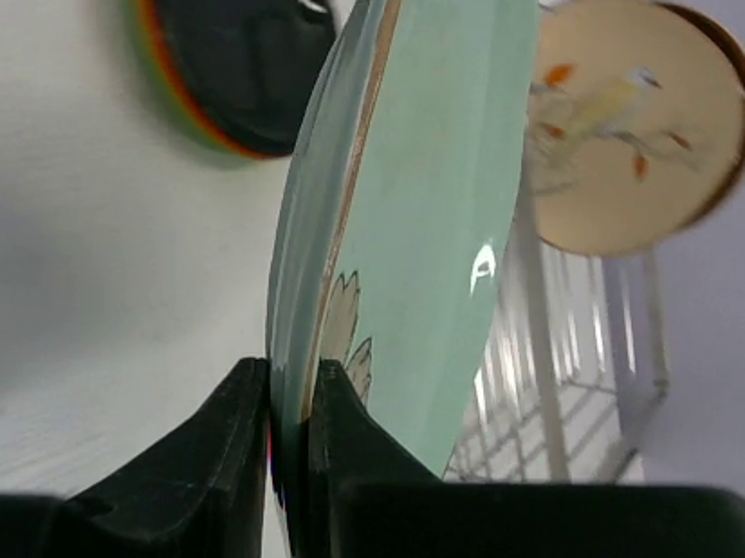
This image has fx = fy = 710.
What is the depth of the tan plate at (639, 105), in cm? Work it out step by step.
Actual size ~ 19.2 cm
Edges: (631, 251), (644, 0)
Size in the image = sqrt((644 - 631)**2 + (251 - 0)**2) = 251 px
Distance = focal length * actual size / size in the image = 710 * 19.2 / 251 = 54.3 cm
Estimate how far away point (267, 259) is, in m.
0.402
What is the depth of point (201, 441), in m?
0.097
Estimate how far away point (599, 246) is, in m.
0.583
